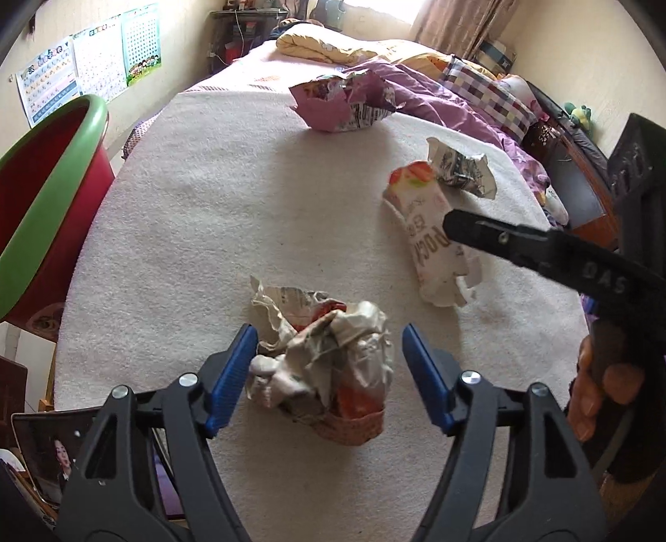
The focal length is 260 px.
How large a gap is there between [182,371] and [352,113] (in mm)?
277

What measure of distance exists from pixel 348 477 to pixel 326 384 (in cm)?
7.1

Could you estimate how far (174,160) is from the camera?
18.0 cm

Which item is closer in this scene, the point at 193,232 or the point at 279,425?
the point at 279,425

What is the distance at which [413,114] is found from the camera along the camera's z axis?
65.9 centimetres

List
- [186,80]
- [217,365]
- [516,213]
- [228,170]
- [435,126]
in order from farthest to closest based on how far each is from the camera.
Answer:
[186,80]
[435,126]
[516,213]
[228,170]
[217,365]

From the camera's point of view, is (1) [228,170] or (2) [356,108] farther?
(2) [356,108]

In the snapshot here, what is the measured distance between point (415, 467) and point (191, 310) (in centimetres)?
16.5

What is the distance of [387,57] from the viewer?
1209 millimetres

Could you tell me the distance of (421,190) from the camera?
0.539ft

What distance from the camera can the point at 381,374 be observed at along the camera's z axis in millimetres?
96

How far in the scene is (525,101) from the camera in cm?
110.8

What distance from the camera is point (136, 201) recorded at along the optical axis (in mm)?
154

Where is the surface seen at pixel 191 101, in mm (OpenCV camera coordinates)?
(-174, -205, 228)

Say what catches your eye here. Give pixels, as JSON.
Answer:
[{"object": "curtain", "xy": [453, 24]}]

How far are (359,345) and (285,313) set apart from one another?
0.055 metres

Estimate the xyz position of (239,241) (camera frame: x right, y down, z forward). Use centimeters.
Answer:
(-6.2, -1.9, 16.1)

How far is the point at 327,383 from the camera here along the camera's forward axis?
0.097 meters
